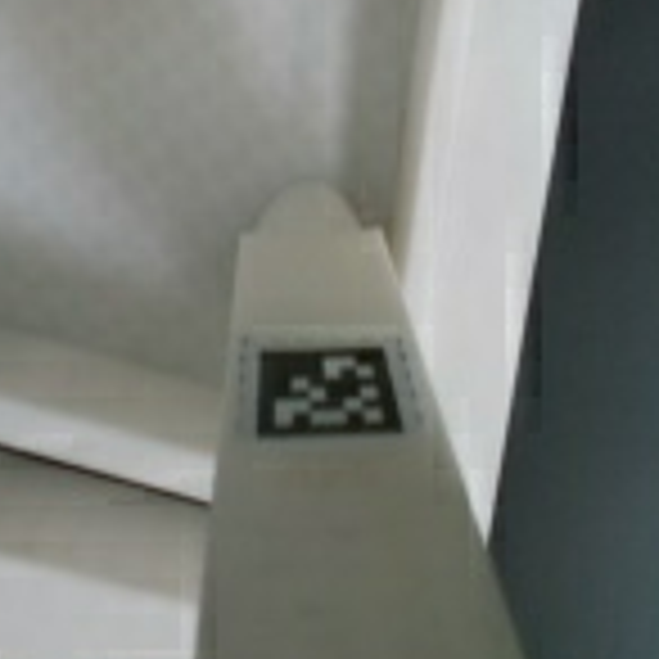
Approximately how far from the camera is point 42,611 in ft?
0.564

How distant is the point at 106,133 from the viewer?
0.177m

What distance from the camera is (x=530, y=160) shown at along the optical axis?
156 millimetres

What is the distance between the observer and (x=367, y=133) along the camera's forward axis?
180 mm

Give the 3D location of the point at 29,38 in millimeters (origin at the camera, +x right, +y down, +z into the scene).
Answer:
(-73, -40, 173)

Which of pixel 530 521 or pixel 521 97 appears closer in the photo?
pixel 521 97

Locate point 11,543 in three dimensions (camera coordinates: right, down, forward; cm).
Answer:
(-7.9, 3.0, 17.3)

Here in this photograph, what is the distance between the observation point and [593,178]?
0.612 feet

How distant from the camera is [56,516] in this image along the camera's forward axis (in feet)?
0.588

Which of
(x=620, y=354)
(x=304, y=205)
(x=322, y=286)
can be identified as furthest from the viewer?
(x=620, y=354)

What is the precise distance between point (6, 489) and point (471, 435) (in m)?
0.118

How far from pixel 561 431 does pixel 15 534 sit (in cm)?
14.4

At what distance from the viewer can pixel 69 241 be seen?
0.596 ft

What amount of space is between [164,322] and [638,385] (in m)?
0.127

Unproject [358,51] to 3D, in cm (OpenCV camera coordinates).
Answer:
(0.7, -3.8, 17.7)

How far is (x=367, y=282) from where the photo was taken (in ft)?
0.418

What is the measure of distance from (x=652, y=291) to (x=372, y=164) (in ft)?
0.251

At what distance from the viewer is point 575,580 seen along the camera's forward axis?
20.6 centimetres

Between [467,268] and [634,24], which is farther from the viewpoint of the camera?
[634,24]

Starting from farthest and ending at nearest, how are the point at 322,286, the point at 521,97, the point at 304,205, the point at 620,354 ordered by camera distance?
the point at 620,354 > the point at 304,205 > the point at 521,97 > the point at 322,286

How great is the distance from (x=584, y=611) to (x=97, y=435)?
0.454 feet
